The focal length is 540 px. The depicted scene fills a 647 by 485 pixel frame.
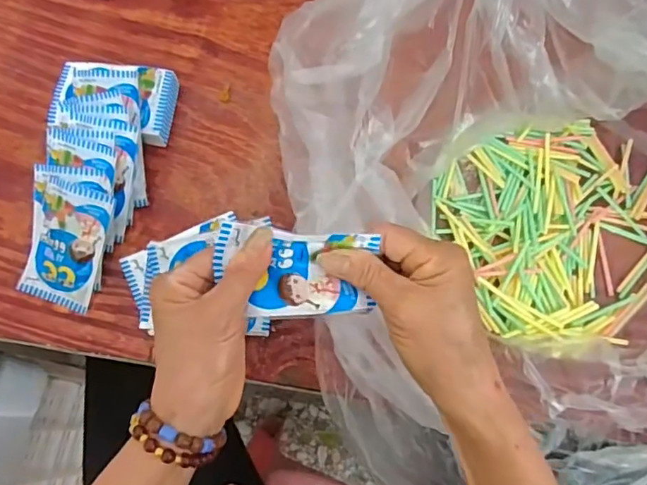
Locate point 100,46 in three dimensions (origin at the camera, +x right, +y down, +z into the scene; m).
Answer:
(-0.229, -0.201, 0.544)

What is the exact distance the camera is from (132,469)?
29.8 cm

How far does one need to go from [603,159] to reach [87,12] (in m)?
0.528

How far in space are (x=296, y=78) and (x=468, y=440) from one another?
28.0cm

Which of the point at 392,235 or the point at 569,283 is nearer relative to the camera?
the point at 392,235

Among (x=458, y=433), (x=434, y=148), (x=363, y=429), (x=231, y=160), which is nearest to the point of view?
(x=458, y=433)

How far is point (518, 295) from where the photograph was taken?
45.2 centimetres

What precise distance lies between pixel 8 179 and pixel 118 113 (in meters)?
0.134

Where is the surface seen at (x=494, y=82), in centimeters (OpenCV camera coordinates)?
(13.7, -12.9, 43.3)

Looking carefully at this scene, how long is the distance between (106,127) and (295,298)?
0.833 ft

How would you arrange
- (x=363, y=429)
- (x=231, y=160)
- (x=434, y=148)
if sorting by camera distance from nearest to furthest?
(x=363, y=429), (x=434, y=148), (x=231, y=160)

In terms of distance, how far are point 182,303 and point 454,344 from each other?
160 mm

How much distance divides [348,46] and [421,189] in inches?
5.86

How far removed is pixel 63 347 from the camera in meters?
0.449

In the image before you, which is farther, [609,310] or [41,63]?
[41,63]

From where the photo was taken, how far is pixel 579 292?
1.503 ft

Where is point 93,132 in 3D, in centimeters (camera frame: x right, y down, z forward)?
(-19.8, -9.4, 45.7)

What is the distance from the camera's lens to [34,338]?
451 millimetres

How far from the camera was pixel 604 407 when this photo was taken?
0.400 m

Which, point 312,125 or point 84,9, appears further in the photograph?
point 84,9

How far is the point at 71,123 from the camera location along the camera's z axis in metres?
0.463

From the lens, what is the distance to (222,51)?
1.777 feet

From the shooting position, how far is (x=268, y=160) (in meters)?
0.502
